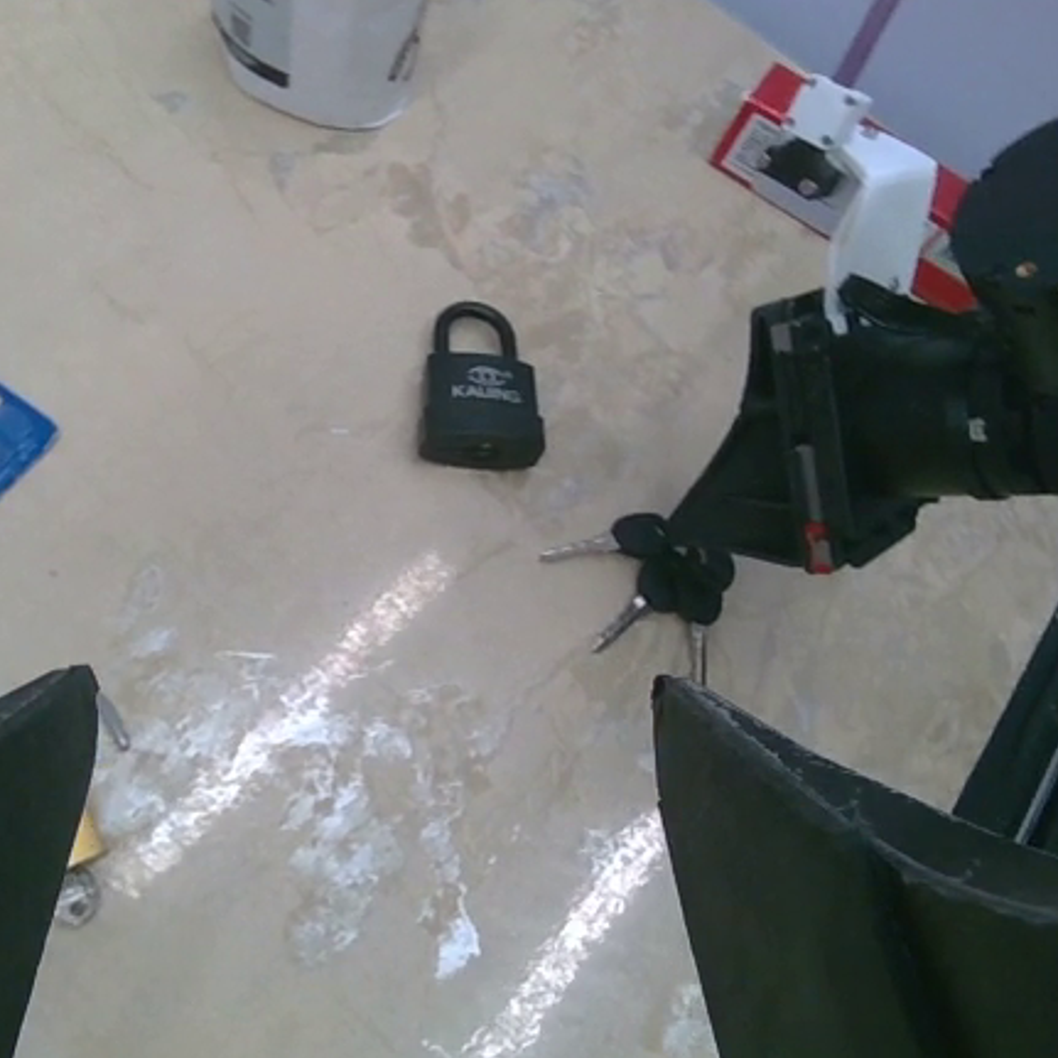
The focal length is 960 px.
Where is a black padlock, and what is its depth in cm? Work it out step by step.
Position in the image: (482, 423)
Endpoints: (425, 386), (533, 386)
Span in the image = 533 - 425 = 108 px
Physical span ≈ 5.1 cm
Distance = focal length × physical span / span in the image = 960 × 5.1 / 108 = 45.3 cm
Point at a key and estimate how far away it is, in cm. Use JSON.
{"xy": [639, 533], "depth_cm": 44.9}
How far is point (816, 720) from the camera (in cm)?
43.5
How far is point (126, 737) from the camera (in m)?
0.373
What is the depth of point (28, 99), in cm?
48.8
